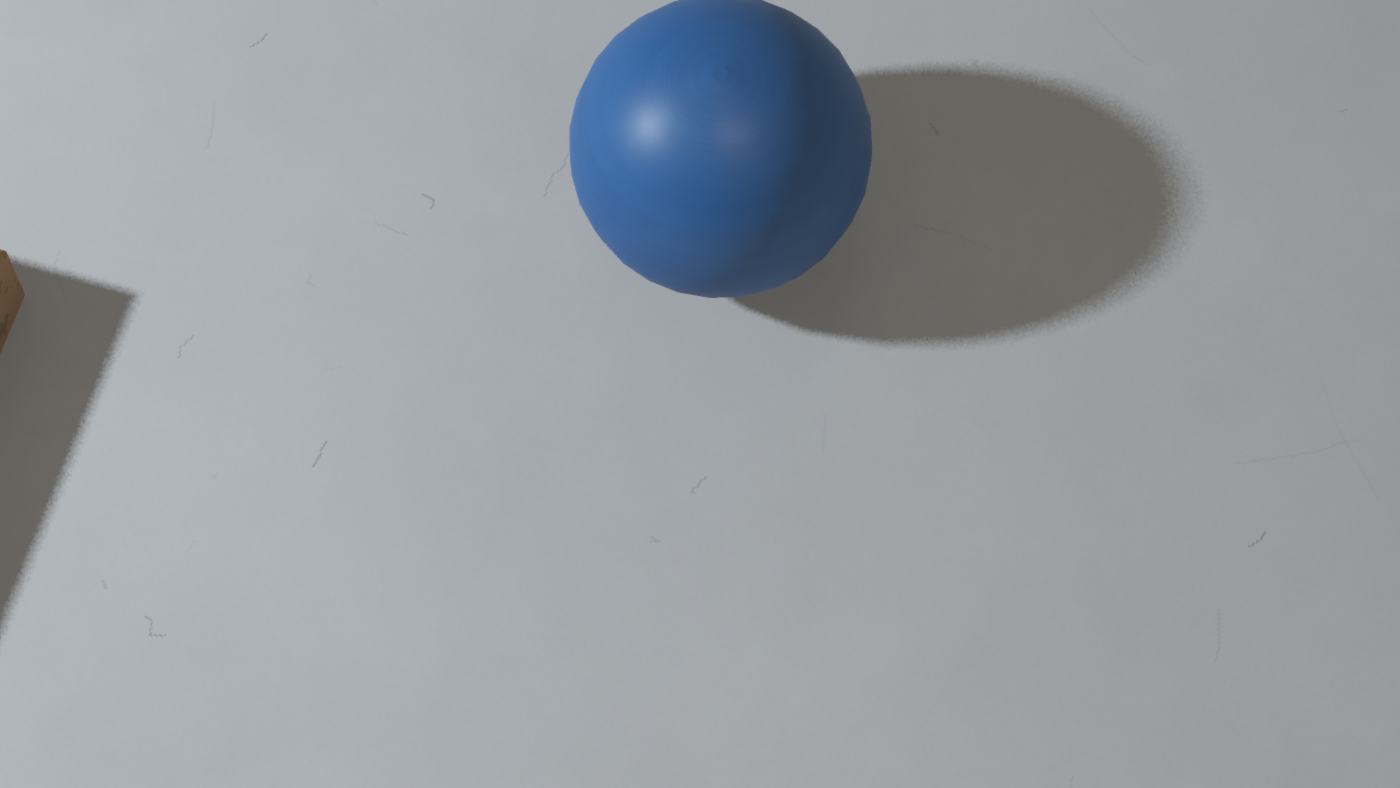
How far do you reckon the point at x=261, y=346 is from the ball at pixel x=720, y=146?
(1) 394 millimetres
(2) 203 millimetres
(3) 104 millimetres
3
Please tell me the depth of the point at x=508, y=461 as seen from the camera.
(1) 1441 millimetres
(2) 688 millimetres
2
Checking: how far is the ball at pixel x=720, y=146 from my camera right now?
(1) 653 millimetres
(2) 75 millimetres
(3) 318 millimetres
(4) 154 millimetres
1
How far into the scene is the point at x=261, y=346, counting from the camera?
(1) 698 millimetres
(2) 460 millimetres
1
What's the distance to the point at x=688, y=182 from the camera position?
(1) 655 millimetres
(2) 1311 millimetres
1
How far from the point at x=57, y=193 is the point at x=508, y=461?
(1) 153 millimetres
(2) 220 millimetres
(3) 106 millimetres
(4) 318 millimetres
3
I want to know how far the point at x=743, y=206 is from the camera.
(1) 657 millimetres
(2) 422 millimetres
1
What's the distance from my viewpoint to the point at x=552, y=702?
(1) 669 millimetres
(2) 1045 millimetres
1
